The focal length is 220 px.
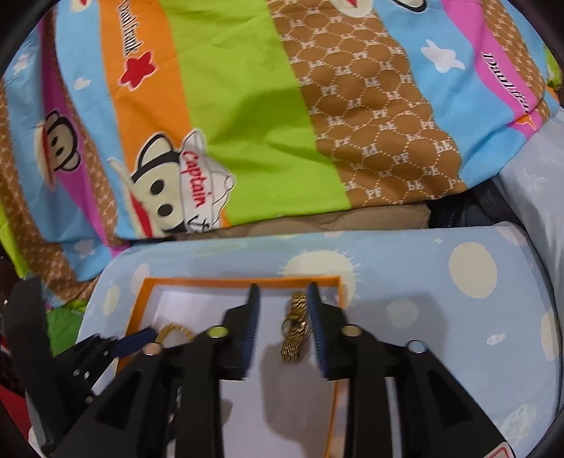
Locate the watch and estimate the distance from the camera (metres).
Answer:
(296, 326), 0.153 metres

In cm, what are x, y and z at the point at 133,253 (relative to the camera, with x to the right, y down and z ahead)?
(-26.1, 2.8, 31.5)

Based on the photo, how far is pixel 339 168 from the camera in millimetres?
241

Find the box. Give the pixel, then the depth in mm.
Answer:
(141, 299), 199 mm

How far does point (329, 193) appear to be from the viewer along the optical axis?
24.8 cm

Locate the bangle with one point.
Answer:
[173, 331]

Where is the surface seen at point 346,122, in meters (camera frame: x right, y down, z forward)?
(0.071, -0.129, 0.215)

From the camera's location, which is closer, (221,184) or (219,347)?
(219,347)

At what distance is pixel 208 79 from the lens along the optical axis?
218 millimetres

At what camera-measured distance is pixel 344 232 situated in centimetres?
20.8

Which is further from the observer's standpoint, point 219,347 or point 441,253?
point 441,253

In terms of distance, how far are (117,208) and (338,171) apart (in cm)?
40.4

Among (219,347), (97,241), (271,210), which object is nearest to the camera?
(219,347)

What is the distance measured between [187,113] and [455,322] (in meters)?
0.369

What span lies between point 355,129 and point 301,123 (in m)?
0.065

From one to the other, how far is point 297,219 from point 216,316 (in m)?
0.145

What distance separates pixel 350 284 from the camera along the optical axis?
166mm

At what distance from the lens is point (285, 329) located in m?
0.160

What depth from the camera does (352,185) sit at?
0.786 feet

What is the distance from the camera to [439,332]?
0.117m
